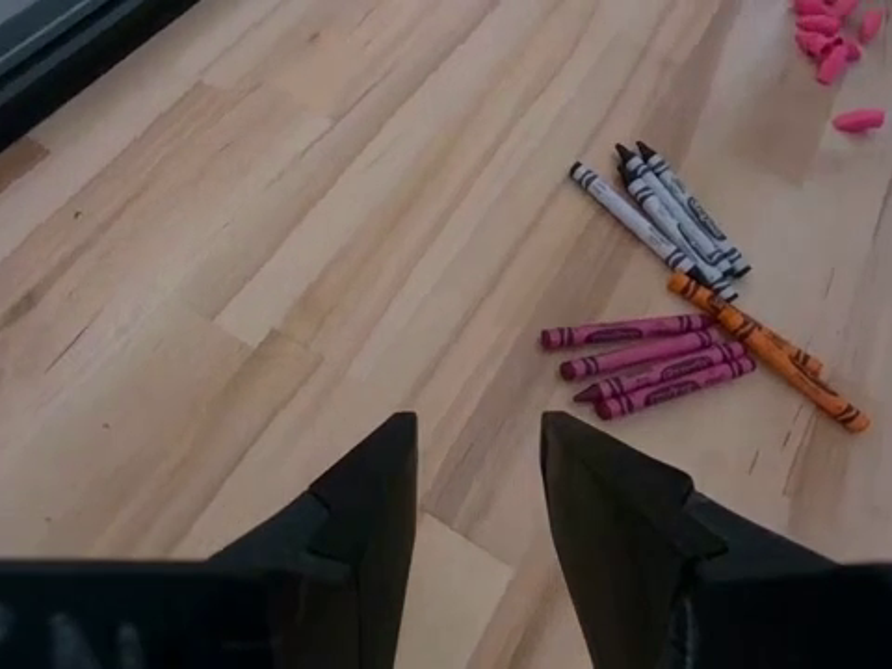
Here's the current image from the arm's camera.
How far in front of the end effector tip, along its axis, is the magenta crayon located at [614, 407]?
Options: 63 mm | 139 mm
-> 139 mm
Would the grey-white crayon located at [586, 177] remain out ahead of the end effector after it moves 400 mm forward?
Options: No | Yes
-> No
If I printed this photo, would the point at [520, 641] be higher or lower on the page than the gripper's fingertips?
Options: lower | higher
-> lower
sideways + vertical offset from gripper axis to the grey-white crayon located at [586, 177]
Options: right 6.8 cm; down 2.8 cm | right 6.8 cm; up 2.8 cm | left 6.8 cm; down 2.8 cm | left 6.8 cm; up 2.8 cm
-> right 6.8 cm; up 2.8 cm
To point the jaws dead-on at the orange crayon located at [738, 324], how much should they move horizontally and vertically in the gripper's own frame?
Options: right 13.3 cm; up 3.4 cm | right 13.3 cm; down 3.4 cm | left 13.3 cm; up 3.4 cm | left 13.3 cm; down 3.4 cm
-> right 13.3 cm; down 3.4 cm
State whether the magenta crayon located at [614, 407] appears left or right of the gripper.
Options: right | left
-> right
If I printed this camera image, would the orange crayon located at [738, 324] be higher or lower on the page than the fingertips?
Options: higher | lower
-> higher
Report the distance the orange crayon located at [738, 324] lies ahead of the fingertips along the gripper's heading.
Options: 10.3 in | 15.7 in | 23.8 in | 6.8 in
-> 6.8 in
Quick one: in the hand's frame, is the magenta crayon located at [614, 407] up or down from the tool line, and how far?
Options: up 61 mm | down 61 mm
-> down 61 mm
